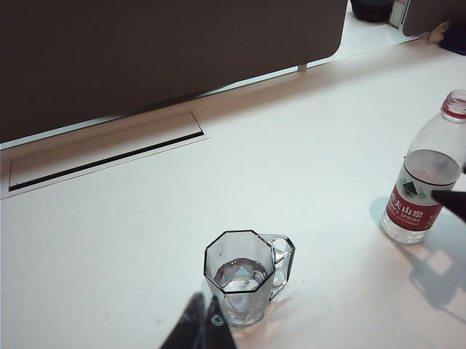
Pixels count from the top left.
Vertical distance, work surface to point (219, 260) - 6.3 centimeters
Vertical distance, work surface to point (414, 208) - 8.1 centimeters
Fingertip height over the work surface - 33.0 centimeters
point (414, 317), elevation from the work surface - 0.0 centimeters
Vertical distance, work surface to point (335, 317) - 0.0 centimeters
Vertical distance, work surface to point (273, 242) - 9.7 centimeters
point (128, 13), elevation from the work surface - 22.1 centimeters
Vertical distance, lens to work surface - 42.4 centimeters
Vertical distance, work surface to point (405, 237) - 1.9 centimeters
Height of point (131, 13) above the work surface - 22.0 centimeters
